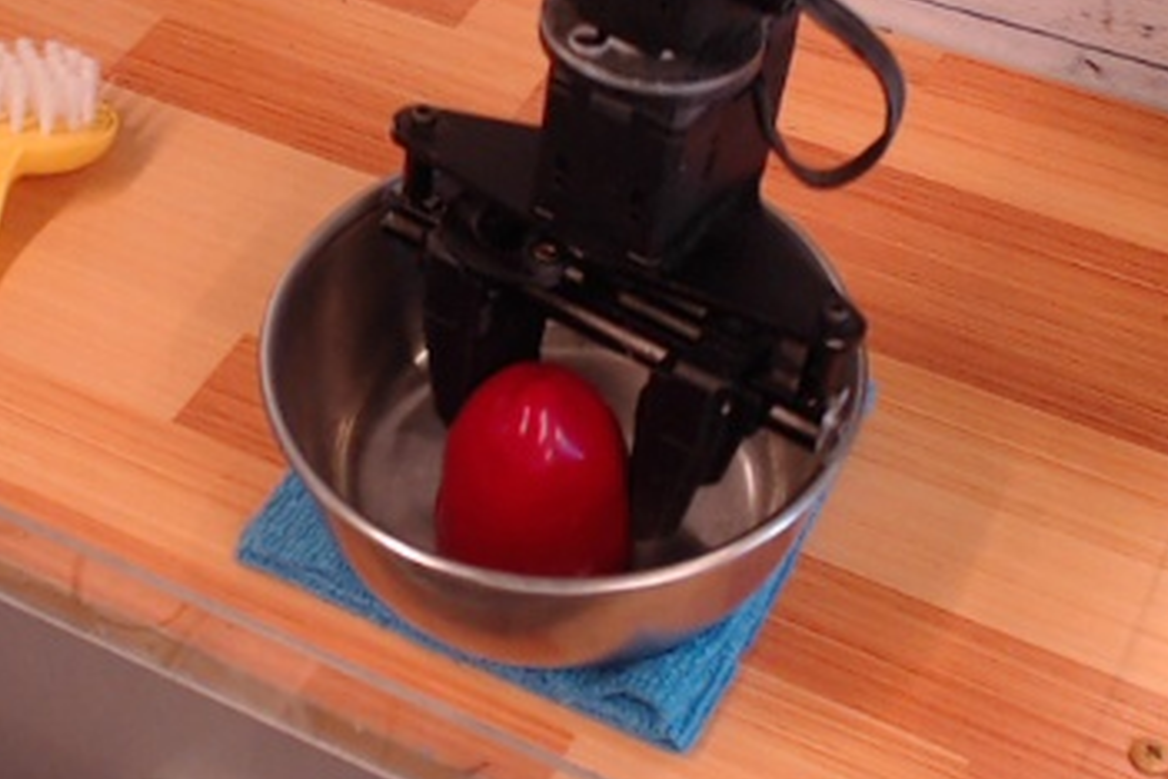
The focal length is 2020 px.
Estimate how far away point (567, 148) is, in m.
0.37
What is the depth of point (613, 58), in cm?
34.4
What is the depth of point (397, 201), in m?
0.41
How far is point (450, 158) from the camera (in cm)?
39.3
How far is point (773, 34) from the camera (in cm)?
37.2
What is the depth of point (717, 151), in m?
0.37
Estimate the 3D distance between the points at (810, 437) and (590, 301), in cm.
5.0
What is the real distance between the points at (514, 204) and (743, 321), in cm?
5.0
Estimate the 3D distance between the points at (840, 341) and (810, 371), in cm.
1.1
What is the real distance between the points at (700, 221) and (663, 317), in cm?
2.1
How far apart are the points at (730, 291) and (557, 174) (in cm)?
3.8
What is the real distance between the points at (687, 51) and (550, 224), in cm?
5.2
